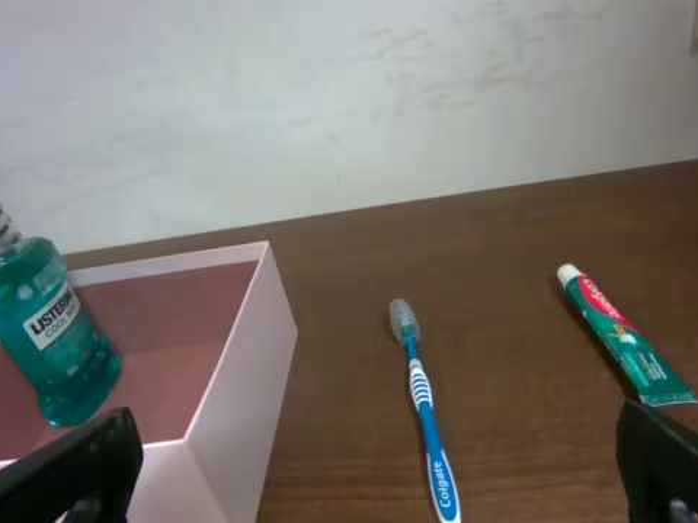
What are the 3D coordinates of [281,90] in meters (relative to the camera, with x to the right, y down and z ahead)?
(-0.079, -0.202, 0.561)

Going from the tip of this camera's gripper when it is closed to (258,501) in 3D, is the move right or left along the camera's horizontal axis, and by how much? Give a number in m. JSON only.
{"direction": "left", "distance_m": 0.056}

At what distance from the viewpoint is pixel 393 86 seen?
1.798 feet

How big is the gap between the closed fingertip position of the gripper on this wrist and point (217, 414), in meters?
0.163

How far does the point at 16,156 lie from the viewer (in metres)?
0.628

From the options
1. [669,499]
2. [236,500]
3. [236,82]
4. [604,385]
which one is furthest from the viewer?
[236,82]

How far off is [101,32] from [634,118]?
24.74 inches

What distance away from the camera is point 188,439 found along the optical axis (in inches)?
8.09

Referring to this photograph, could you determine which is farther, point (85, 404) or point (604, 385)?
point (85, 404)

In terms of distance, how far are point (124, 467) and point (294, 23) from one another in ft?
1.730

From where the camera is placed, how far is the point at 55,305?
33.5 centimetres

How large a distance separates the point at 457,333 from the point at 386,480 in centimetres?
13.9

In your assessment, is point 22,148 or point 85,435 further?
point 22,148

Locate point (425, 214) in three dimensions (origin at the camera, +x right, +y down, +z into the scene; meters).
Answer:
(0.094, -0.058, 0.574)

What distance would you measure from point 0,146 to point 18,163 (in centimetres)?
2.7

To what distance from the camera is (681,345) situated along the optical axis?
314 millimetres

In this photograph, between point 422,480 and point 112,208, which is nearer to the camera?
point 422,480

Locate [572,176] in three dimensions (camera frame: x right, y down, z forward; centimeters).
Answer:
(28.4, -10.8, 58.6)

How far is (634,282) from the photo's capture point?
38.3 cm

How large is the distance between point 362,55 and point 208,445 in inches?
17.84

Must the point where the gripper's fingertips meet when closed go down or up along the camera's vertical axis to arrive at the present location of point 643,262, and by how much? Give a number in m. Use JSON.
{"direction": "up", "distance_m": 0.034}

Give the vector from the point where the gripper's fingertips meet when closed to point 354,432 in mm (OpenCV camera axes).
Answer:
(1, 77, 213)

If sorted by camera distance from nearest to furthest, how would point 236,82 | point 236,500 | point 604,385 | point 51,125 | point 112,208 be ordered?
1. point 236,500
2. point 604,385
3. point 236,82
4. point 51,125
5. point 112,208

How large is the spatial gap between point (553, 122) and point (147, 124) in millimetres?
497

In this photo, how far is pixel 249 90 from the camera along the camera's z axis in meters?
0.564

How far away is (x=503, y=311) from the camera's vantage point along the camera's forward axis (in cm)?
38.5

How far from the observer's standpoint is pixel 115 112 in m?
0.590
